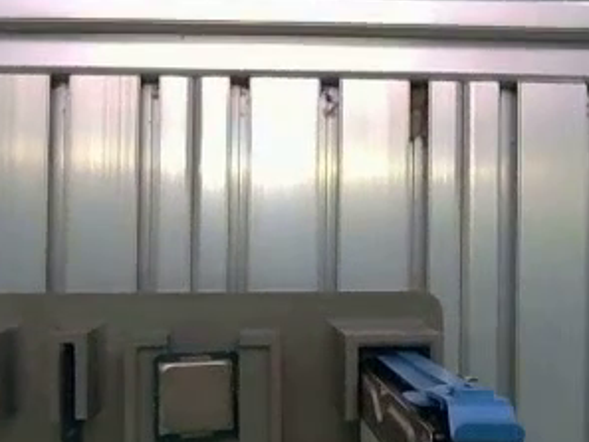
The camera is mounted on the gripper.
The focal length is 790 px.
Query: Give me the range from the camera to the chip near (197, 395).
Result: 0.324 metres
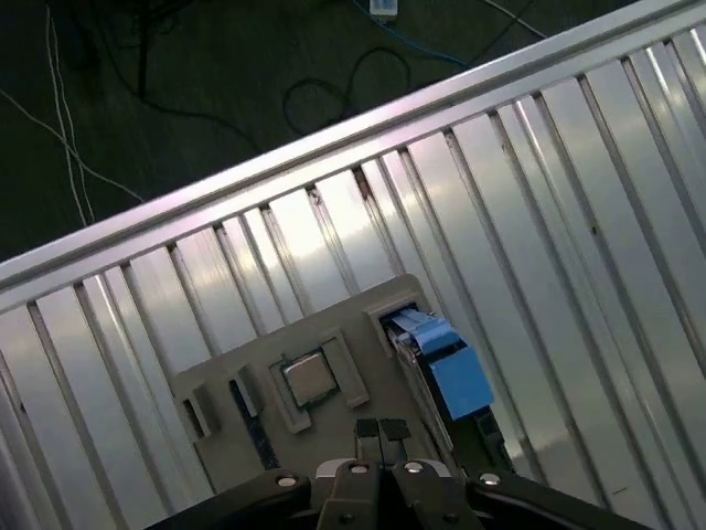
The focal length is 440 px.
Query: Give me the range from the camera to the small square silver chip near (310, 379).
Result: 0.327 metres
